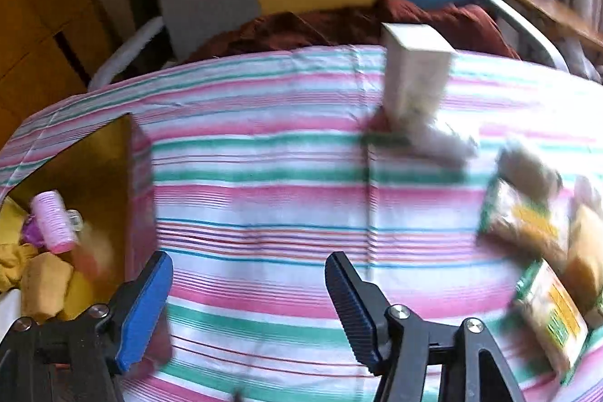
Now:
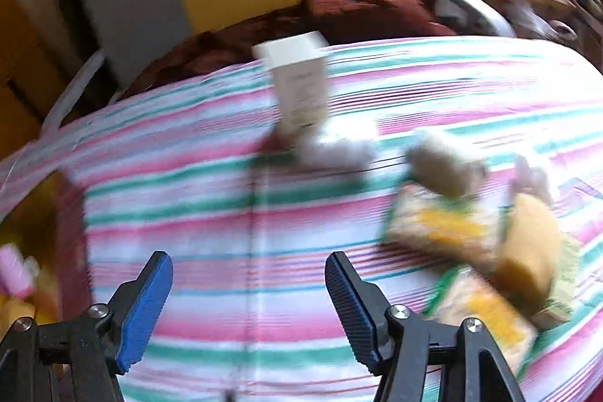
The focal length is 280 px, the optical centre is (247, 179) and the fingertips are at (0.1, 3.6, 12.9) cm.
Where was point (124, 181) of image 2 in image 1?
[205, 139]
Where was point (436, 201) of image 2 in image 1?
[524, 202]
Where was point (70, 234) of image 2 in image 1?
[135, 187]
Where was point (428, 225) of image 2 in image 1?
[520, 221]
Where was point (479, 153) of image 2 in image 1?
[556, 168]
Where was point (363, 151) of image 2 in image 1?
[467, 147]
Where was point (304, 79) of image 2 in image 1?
[425, 68]
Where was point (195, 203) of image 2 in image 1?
[297, 170]
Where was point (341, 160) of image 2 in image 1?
[448, 151]
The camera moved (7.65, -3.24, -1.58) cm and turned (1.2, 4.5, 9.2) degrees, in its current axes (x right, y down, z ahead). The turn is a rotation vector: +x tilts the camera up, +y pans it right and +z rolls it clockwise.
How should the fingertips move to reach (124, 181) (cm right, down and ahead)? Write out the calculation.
Same point in image 1: (205, 139)
Lens distortion: too large to triangulate
Depth by eye ≈ 33.1 cm
Right of the camera ≈ -15.6 cm
Down from the camera ≈ 0.2 cm
From the fingertips = (right, down, depth) - fingertips = (-15.6, 0.2, 33.1) - (0.1, 3.6, 12.9) = (-15.7, -3.4, 20.2) cm
Between the fingers? no
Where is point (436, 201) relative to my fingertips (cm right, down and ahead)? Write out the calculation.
Same point in image 1: (524, 202)
Lens distortion: too large to triangulate
Depth by eye ≈ 18.2 cm
Right of the camera ≈ 14.7 cm
Down from the camera ≈ 1.7 cm
From the fingertips = (right, down, depth) - fingertips = (14.7, 1.7, 18.2) - (0.1, 3.6, 12.9) = (14.6, -1.9, 5.3) cm
Between the fingers? no
